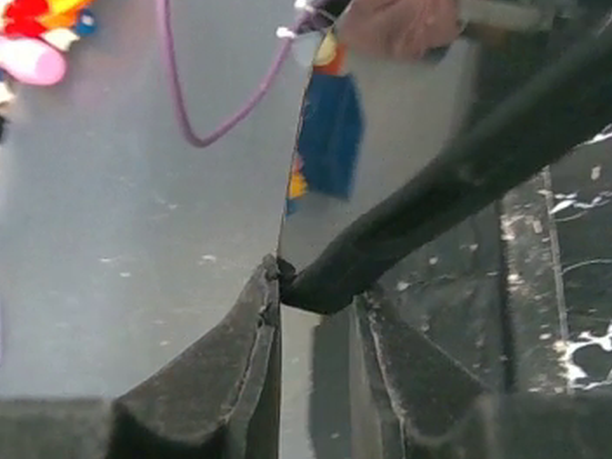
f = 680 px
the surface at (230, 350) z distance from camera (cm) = 9.8
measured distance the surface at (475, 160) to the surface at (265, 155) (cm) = 43.1
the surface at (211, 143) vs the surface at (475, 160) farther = surface at (211, 143)
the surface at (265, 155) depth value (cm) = 50.7
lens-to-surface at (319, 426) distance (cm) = 40.5
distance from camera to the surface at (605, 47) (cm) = 6.5
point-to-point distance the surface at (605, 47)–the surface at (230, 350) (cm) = 6.2
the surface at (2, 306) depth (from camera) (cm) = 60.4
